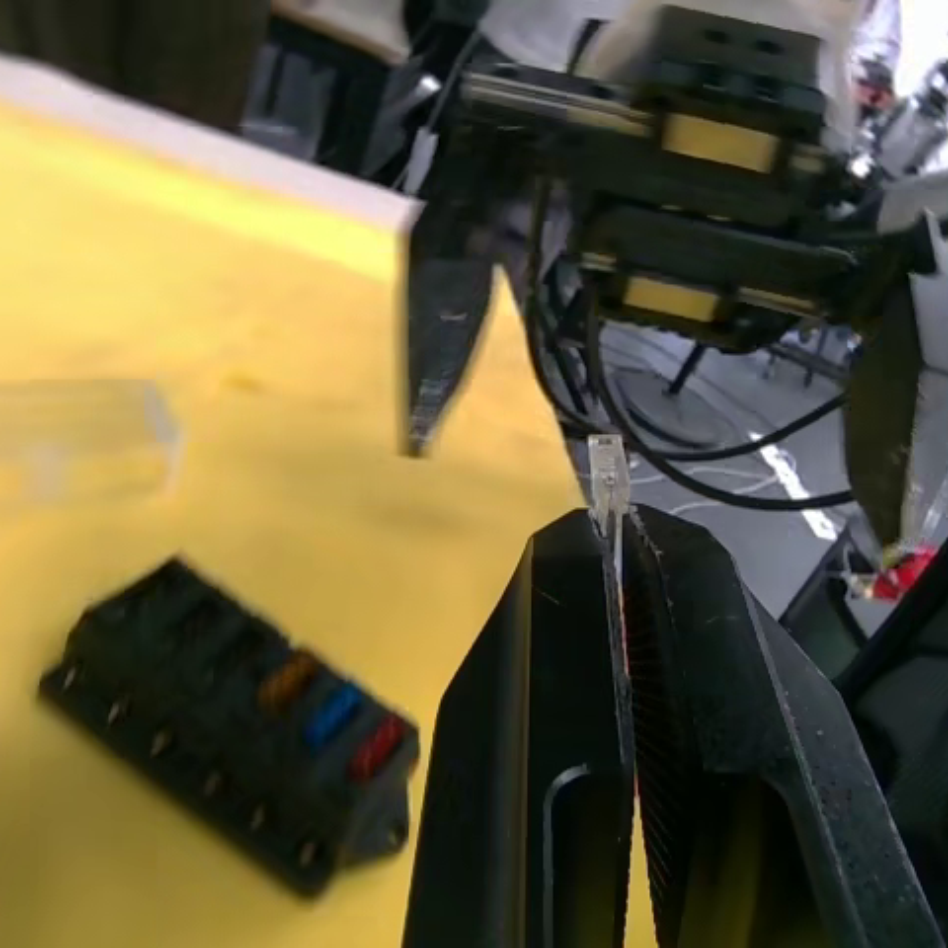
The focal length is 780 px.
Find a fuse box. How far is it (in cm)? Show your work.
Pixel: (230, 721)
Endpoints: (92, 607), (404, 845)
Size in the image = √((404 − 92)² + (845 − 607)²) = 392 px
Actual size ≈ 9.9 cm
Distance from the camera = focal length × actual size / size in the image = 780 × 9.9 / 392 = 19.7 cm
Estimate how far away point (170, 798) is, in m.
0.189
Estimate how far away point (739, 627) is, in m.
0.068
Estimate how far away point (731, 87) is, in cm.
15.5
